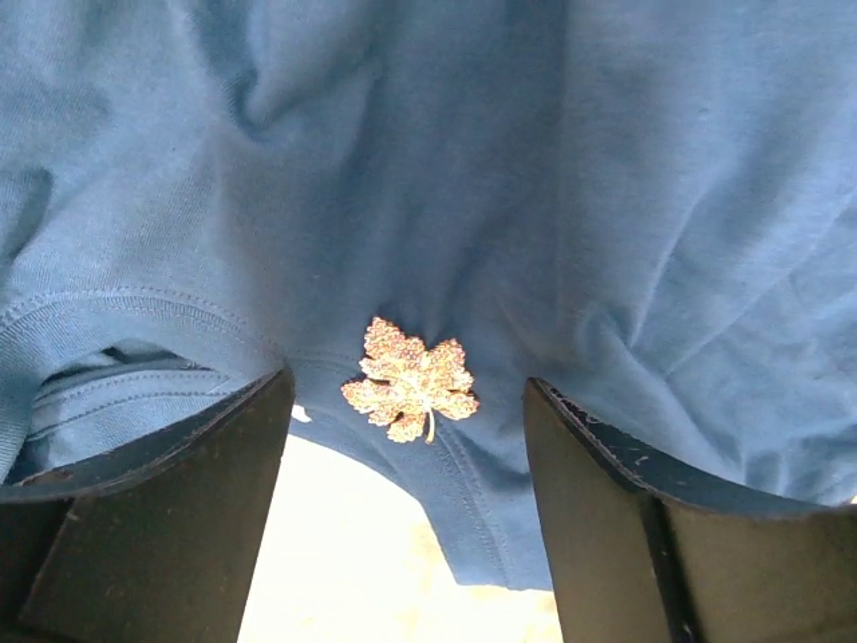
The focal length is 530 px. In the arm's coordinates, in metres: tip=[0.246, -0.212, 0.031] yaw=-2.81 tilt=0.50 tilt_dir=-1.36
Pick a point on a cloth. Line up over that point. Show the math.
Cloth: pixel (593, 190)
Where the gripper would land: (405, 375)
Gap right in the picture ≈ 0.037 m
Gap up in the picture ≈ 0.059 m
Picture right, in the arm's axes = (cos(yaw), sin(yaw)) = (cos(-2.81), sin(-2.81)) = (-0.946, -0.326)
Picture up, in the arm's axes = (-sin(yaw), cos(yaw)) = (0.326, -0.946)
Move = gap right × picture right + gap up × picture up = 0.037 × (-0.946, -0.326) + 0.059 × (0.326, -0.946) = (-0.016, -0.068) m
Target = tip + move = (0.246, -0.212) + (-0.016, -0.068) = (0.230, -0.280) m
Distance to move = √((-0.016)² + (-0.068)²) = 0.070 m
Lined up before the move (within 0.02 m)? 0.070 ≥ 0.02, so no
